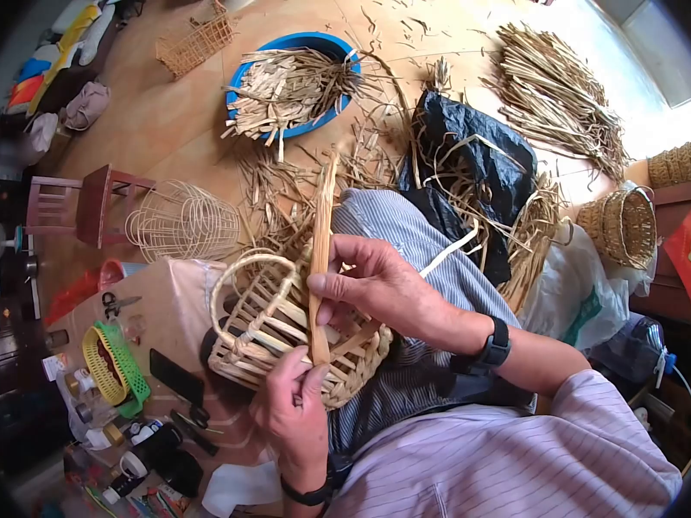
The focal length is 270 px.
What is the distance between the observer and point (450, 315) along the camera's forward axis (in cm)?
22.5

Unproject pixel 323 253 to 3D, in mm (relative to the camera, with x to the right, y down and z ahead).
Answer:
(-20, -5, 251)

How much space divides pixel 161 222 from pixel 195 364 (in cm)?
54.6

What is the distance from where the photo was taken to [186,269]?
48.6 cm

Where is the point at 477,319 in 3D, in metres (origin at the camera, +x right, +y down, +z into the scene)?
(0.127, 0.058, 0.227)

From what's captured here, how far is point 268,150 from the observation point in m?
0.833

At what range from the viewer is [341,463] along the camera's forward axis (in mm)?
276

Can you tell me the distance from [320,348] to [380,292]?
0.318ft

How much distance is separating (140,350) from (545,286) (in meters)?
1.195

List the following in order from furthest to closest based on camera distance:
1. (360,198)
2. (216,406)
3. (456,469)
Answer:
(216,406)
(360,198)
(456,469)

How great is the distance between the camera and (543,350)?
0.227m

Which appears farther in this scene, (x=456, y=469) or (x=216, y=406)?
(x=216, y=406)

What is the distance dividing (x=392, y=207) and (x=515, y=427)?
329mm

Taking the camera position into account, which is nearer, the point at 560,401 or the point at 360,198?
the point at 560,401

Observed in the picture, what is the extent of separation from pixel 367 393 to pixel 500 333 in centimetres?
21.9

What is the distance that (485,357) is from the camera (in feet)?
0.731

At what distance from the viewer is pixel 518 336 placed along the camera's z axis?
0.231 metres

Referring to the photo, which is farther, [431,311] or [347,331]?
[347,331]

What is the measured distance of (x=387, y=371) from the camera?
1.183 feet

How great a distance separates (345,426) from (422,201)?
24.58 inches

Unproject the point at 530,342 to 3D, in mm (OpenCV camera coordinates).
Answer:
(205, 91, 229)

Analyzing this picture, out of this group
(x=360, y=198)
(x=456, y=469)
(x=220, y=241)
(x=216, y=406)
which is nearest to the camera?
(x=456, y=469)

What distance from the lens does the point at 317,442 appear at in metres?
0.232
